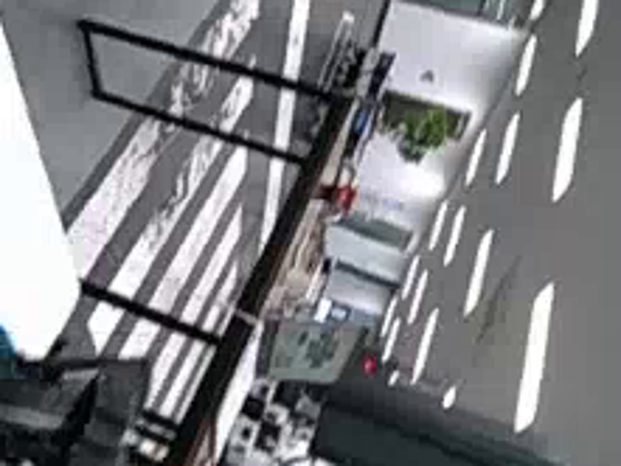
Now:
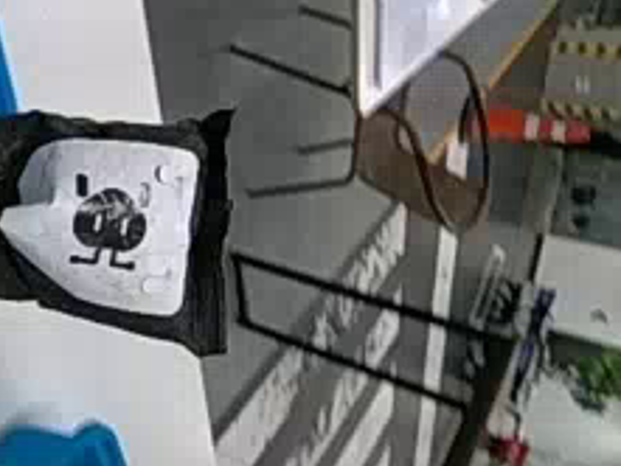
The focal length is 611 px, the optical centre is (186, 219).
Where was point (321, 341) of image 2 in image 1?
[177, 109]
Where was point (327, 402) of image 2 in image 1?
[184, 168]
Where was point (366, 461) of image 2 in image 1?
[221, 218]
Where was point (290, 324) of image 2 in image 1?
[146, 94]
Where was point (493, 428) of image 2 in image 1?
[328, 179]
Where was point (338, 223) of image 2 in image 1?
out of view
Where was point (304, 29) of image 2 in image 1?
out of view
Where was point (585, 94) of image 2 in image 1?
out of view
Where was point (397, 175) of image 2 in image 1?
out of view
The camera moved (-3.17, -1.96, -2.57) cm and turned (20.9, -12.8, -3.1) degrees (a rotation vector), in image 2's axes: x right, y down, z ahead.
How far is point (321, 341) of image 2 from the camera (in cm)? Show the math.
Same point in image 1: (177, 109)
Lens distortion: small
Without the rotation = (177, 109) rotated by (-20.9, 12.8, 3.1) degrees = (317, 339)
Disparity in x = 317 - 321 = -4 px, too small to triangulate
Depth ≈ 316.2 cm
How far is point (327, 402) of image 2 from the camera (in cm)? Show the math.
Same point in image 1: (184, 168)
Lens distortion: small
Without the rotation = (184, 168) rotated by (-20.9, 12.8, 3.1) degrees = (323, 402)
Disparity in x = 323 - 327 = -4 px, too small to triangulate
Depth ≈ 345.1 cm
